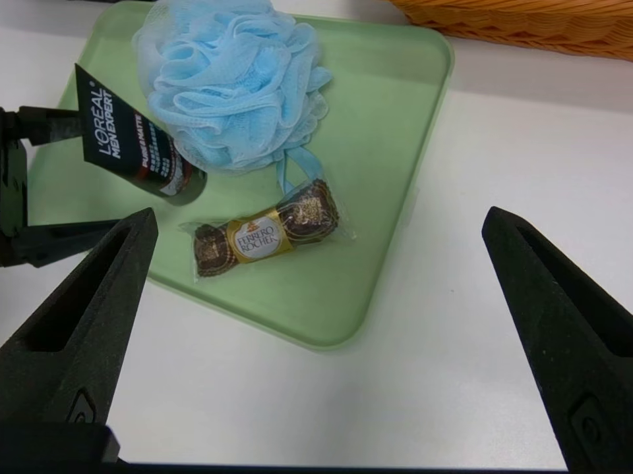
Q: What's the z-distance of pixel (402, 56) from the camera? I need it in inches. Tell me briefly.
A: 14.2 in, roughly.
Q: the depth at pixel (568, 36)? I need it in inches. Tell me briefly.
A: Close to 12.2 in.
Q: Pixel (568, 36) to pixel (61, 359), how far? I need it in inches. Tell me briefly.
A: Approximately 14.3 in.
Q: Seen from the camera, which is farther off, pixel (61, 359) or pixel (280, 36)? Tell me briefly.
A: Pixel (280, 36) lies farther out.
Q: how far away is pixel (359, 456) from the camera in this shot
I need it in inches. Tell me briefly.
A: 11.6 in from the camera.
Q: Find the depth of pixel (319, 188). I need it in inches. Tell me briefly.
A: Maybe 12.5 in.
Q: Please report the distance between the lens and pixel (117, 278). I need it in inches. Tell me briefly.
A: Close to 3.5 in.
